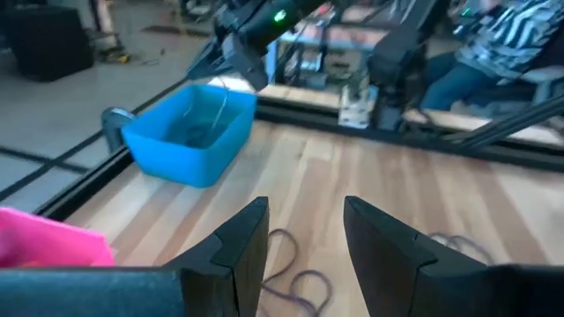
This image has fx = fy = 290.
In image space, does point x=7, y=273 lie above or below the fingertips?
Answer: Below
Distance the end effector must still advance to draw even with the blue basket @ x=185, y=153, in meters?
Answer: Approx. 0.225 m
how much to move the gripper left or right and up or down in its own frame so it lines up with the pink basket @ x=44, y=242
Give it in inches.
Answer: 8.6 in left / 3.8 in down
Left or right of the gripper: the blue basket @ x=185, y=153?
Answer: Left
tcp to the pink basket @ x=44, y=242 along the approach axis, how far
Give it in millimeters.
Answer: Approx. 109 mm
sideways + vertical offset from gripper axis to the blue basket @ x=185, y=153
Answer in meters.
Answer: 0.128 m left / 0.053 m down
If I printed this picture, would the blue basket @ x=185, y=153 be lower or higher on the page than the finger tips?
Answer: Higher
